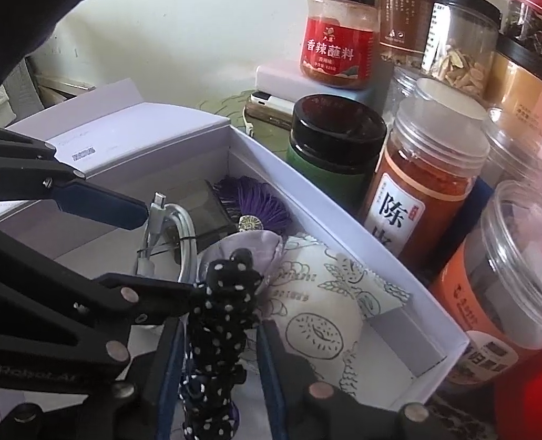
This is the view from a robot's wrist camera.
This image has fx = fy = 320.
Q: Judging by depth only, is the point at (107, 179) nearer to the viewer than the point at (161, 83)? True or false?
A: True.
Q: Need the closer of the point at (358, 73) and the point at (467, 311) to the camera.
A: The point at (467, 311) is nearer the lens.
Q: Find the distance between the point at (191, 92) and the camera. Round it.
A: 19 in from the camera.
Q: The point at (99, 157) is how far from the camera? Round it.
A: About 8 in.
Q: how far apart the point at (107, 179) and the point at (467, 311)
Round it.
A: Just about 9 in.
